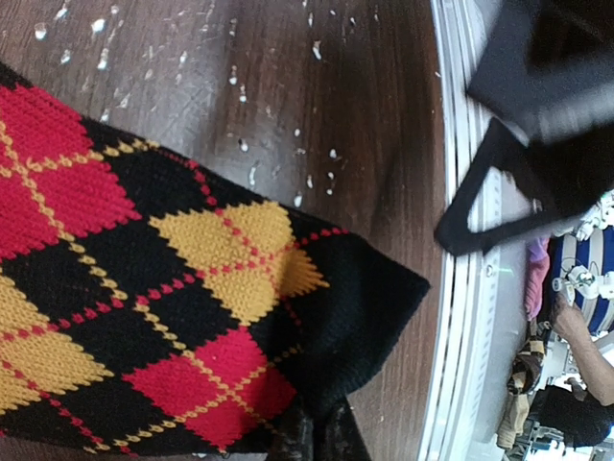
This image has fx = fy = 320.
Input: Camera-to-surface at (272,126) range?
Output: Approx. 9.5 centimeters.
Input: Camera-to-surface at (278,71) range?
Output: Approx. 9.5 centimeters.
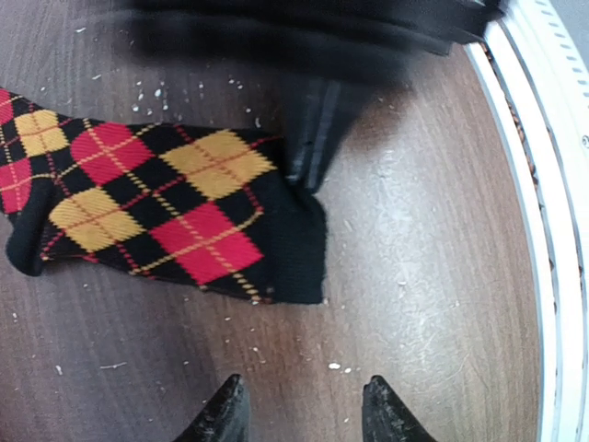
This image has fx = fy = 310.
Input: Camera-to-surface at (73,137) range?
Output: Approx. 14.0 centimeters.
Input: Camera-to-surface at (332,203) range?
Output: Approx. 14.5 centimeters.
